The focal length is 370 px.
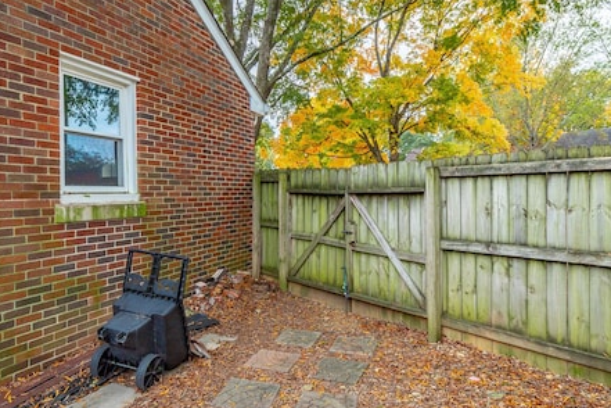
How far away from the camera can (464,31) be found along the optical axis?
9683 mm

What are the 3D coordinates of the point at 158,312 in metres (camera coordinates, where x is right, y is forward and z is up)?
(-1.24, 3.06, -0.91)

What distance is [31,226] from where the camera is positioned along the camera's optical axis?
3126 millimetres

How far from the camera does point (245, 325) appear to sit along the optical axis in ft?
14.7

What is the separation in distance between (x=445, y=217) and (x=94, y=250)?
3.65 m

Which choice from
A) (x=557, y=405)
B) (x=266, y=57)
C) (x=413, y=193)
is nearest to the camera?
(x=557, y=405)

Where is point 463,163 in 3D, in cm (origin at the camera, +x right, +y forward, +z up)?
(153, 376, 41)

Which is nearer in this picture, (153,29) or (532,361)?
(532,361)

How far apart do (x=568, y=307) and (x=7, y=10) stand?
5.27 m

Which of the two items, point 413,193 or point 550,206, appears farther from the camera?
point 413,193

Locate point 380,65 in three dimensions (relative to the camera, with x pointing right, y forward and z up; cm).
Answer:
(237, 1208, 447)

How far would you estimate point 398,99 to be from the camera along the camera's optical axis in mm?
9239

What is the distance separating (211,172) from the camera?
18.8ft

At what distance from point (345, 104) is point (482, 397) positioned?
9.14 metres

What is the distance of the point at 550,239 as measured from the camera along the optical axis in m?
3.27

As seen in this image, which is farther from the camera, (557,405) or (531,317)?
(531,317)

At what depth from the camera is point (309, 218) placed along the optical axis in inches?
220

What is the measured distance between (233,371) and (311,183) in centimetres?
288

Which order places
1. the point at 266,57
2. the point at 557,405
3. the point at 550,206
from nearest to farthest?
the point at 557,405
the point at 550,206
the point at 266,57

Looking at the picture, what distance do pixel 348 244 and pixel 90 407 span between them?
3281mm

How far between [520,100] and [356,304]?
14.7m

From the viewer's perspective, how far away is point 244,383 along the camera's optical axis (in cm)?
313

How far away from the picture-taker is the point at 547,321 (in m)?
3.34
